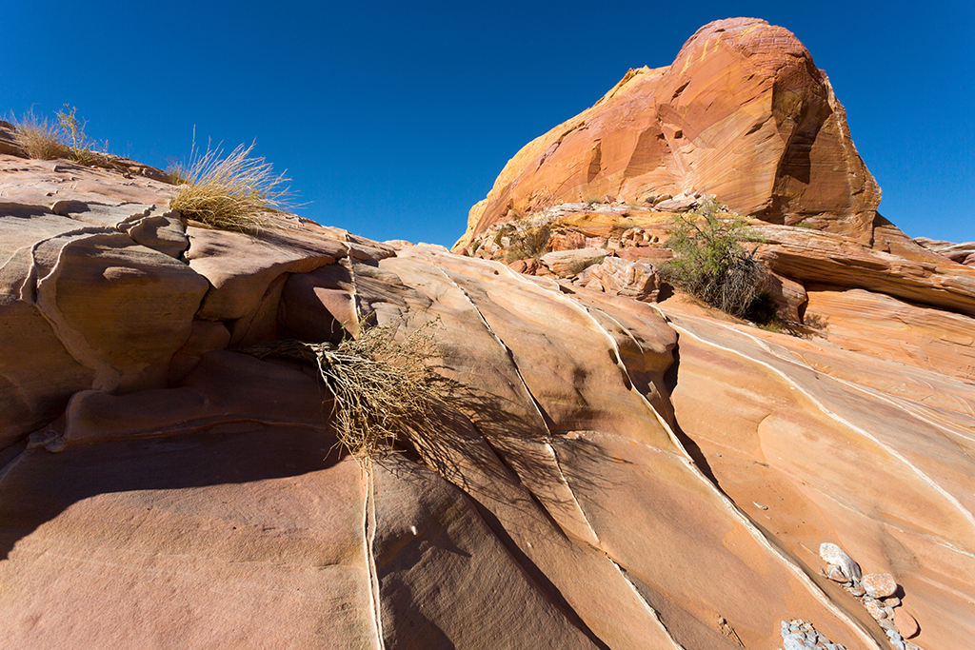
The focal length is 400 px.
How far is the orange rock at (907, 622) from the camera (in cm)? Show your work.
Endpoints: (896, 606), (913, 636)
Physical size ~ 18.3 cm
Size in pixels = sqrt((913 - 896)**2 + (636 - 606)**2) = 34 px
Distance from the camera = focal length * physical size / size in pixels = 400 * 18.3 / 34 = 215.3 cm
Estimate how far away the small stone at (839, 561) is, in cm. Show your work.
Endpoints: (820, 544), (861, 576)
Physical size ~ 32.1 cm
Size in pixels = sqrt((861 - 820)**2 + (576 - 544)**2) = 52 px
Distance from the camera = focal length * physical size / size in pixels = 400 * 32.1 / 52 = 246.9 cm
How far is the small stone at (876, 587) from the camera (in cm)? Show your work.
Endpoints: (860, 585), (897, 585)
Physical size ~ 21.3 cm
Size in pixels = 897 - 860 = 37 px
Distance from the camera = focal length * physical size / size in pixels = 400 * 21.3 / 37 = 230.3 cm
